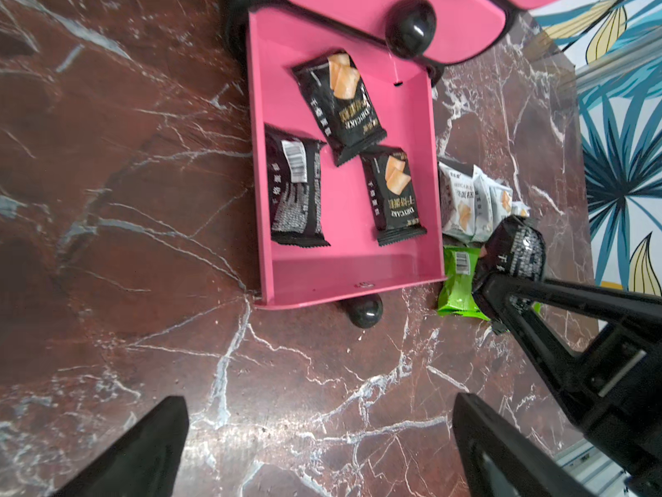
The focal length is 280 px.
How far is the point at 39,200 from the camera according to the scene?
0.14 meters

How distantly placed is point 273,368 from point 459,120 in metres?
0.36

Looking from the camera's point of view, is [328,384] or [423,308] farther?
[423,308]

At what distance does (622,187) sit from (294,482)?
0.81 metres

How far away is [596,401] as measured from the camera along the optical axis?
144mm

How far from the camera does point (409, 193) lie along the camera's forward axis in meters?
0.26

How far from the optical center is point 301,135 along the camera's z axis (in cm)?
22.0

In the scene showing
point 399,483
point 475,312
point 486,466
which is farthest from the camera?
point 475,312

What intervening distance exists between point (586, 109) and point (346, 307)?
0.81 m

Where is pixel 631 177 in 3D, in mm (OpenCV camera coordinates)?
(616, -137, 602)

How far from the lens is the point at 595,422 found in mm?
143

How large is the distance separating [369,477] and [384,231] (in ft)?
0.65

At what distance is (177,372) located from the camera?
6.67 inches

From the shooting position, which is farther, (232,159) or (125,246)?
(232,159)

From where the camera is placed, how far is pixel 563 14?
545 millimetres

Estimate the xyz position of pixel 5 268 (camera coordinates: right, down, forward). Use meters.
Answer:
(-0.162, 0.009, 0.132)

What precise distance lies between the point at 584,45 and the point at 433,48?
65.7cm

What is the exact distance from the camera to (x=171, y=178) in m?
0.18

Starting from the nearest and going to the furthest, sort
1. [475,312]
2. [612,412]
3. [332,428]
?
1. [612,412]
2. [332,428]
3. [475,312]

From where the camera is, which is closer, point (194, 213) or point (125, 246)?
point (125, 246)

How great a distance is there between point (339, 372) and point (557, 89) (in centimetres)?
69.1

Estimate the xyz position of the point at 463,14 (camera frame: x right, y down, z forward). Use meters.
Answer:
(0.087, -0.144, 0.187)

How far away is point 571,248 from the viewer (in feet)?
1.77
